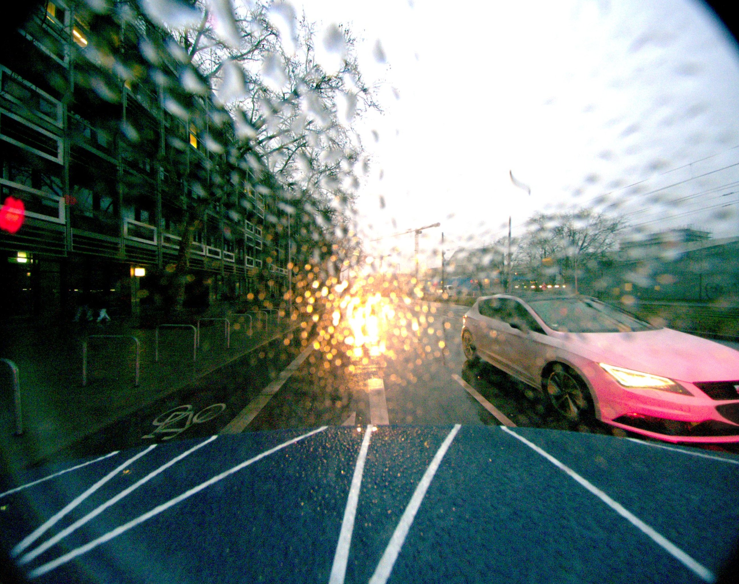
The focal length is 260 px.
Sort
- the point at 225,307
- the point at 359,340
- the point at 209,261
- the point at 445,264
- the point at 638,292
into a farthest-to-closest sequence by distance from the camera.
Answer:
the point at 638,292, the point at 445,264, the point at 225,307, the point at 209,261, the point at 359,340

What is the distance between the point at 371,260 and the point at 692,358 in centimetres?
6429

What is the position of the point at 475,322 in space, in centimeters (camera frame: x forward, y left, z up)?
(537, -215, -57)

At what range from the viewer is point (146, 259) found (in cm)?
1645

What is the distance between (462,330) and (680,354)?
10.6 ft

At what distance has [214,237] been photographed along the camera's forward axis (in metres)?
24.7

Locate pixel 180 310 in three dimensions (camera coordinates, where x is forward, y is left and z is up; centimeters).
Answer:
(1214, 891, -75)

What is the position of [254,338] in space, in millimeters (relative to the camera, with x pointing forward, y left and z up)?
(9824, 4407, -1640)

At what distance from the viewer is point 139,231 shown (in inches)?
629

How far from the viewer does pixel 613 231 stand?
2189 inches

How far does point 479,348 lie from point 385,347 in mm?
3277

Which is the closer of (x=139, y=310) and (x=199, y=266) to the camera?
(x=139, y=310)

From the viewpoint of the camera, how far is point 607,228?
59472 mm

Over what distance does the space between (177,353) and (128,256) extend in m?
10.6

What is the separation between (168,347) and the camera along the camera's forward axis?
8069 mm

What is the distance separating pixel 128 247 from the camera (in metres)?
14.0

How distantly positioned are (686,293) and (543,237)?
942 inches

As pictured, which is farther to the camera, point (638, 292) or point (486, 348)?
point (638, 292)

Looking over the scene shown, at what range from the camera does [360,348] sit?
25.3ft

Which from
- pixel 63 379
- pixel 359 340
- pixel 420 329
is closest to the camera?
pixel 63 379

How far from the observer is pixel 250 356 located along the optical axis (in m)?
7.31

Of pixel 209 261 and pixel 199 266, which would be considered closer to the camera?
pixel 199 266

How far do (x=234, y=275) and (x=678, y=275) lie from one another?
5599cm
